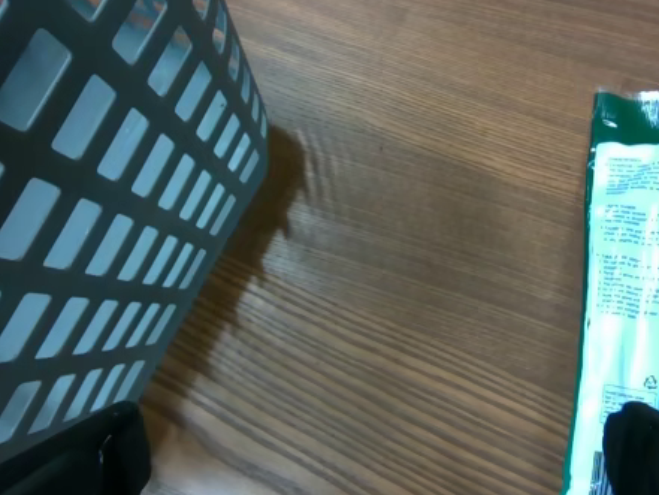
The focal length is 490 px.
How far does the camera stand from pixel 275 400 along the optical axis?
322 mm

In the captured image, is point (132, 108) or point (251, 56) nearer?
point (132, 108)

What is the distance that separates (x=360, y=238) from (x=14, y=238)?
211 mm

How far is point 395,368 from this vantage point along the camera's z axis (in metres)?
0.311

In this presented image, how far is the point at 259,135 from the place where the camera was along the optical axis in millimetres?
296

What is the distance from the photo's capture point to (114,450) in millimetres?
88

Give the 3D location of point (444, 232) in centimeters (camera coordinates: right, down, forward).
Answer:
(7.8, -1.0, 32.3)

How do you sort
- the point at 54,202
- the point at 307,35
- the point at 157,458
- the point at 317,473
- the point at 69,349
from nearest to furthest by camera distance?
1. the point at 54,202
2. the point at 69,349
3. the point at 317,473
4. the point at 157,458
5. the point at 307,35

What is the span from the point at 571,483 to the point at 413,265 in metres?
0.161

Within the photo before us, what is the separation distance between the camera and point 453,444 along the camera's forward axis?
11.58 inches

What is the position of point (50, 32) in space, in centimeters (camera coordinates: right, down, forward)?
(-7.3, -5.7, 13.7)

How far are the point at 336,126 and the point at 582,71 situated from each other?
180 mm

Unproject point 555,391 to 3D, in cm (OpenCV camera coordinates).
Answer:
(14.1, 9.0, 28.8)

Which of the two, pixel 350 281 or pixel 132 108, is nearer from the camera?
pixel 132 108

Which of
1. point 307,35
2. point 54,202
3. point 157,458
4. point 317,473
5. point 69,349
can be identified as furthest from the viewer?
point 307,35

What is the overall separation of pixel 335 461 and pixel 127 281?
17.2cm

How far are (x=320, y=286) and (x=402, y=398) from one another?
9.1 centimetres

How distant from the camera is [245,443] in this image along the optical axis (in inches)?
12.60

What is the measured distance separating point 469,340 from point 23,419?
0.235m

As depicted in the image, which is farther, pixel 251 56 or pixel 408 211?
pixel 251 56

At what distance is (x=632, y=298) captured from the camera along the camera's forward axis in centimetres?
27.3

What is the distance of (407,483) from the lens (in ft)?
0.969

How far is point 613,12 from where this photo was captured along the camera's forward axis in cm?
33.4
